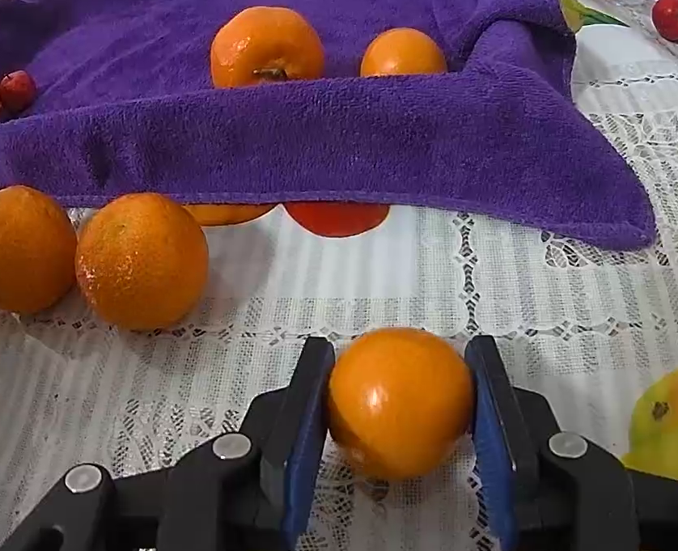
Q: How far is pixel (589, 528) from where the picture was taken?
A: ~5.6 cm
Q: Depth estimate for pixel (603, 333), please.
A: ~12.4 cm
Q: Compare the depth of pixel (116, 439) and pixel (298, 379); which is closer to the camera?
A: pixel (298, 379)
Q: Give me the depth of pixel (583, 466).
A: ~6.9 cm
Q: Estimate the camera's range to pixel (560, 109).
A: ~13.1 cm
